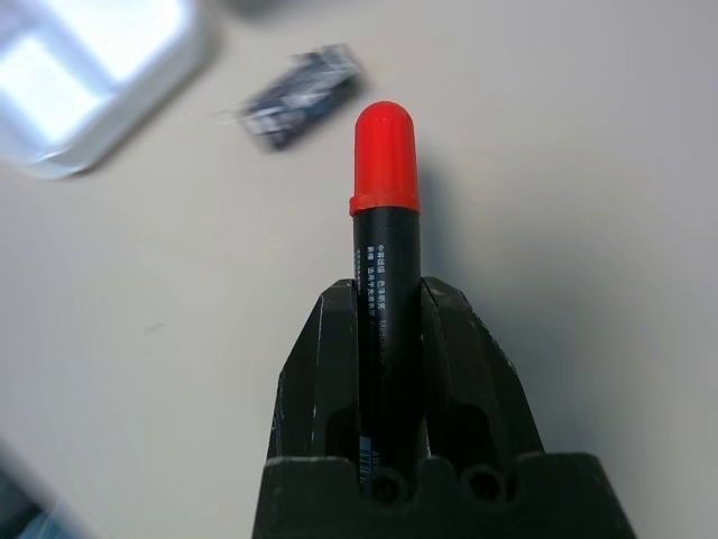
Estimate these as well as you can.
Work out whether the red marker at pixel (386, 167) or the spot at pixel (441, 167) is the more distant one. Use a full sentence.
In this photo, of the red marker at pixel (386, 167) and the spot at pixel (441, 167), the more distant one is the spot at pixel (441, 167).
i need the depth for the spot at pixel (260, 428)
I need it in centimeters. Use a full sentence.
The spot at pixel (260, 428) is at a depth of 16.3 cm.
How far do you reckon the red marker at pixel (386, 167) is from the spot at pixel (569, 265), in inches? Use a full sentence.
The direct distance between the red marker at pixel (386, 167) and the spot at pixel (569, 265) works out to 3.7 in.
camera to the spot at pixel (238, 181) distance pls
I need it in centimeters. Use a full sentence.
The depth of the spot at pixel (238, 181) is 17.2 cm.
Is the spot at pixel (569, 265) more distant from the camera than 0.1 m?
Yes
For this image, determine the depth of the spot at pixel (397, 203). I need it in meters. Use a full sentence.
The depth of the spot at pixel (397, 203) is 0.108 m.
